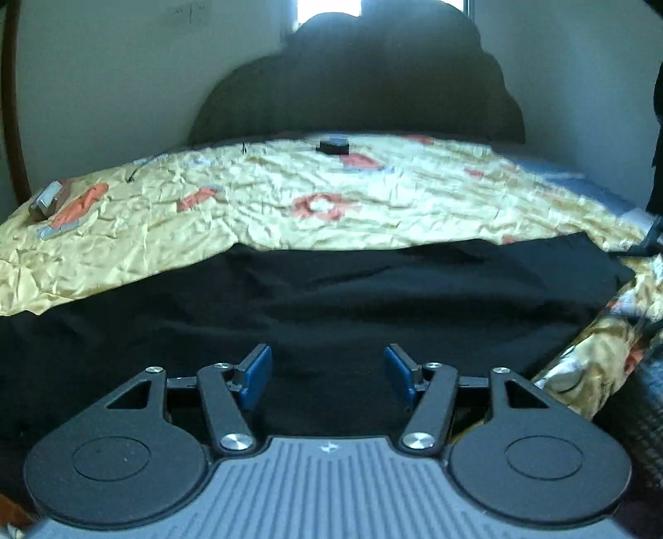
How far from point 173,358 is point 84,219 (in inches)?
14.78

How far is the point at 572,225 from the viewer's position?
0.44 metres

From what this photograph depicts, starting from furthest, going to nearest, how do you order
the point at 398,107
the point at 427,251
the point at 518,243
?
the point at 398,107
the point at 518,243
the point at 427,251

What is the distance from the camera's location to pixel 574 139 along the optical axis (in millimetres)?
1354

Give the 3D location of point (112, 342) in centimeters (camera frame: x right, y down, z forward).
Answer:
(-15.9, 4.8, 18.5)

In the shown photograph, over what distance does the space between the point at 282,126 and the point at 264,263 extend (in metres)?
1.03

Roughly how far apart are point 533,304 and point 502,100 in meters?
1.94

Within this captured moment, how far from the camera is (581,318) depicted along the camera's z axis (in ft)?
0.77

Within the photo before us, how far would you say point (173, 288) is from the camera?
0.774 ft

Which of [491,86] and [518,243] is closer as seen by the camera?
[518,243]

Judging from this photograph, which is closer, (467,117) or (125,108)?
(125,108)

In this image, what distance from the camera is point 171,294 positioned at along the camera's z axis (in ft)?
0.76

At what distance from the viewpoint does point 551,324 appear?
225 mm

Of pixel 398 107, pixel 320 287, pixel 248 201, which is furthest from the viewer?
pixel 398 107

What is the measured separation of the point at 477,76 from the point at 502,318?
1776 millimetres

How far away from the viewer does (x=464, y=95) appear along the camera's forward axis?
1380mm

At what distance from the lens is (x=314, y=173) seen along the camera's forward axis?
21.38 inches

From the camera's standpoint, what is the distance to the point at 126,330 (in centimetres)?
19.6

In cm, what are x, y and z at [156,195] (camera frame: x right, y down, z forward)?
(-29.0, -13.8, 45.3)

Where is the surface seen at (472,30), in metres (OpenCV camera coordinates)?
(0.811, -1.395, 1.196)

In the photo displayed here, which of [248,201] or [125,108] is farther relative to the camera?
[125,108]

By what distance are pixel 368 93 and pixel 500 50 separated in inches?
44.61

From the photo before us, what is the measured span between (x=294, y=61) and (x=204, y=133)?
1.472ft
